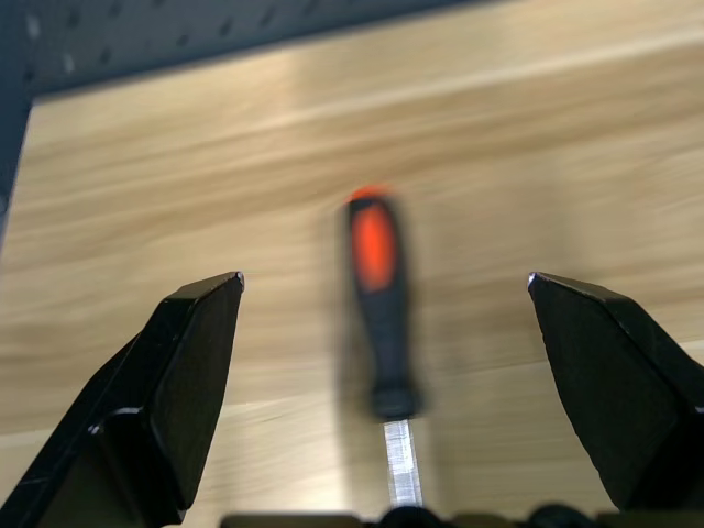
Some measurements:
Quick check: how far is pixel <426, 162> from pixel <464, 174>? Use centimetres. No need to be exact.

2

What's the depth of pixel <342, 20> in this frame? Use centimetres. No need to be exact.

24

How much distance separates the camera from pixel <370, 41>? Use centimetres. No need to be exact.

25

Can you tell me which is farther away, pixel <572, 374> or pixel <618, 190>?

pixel <618, 190>

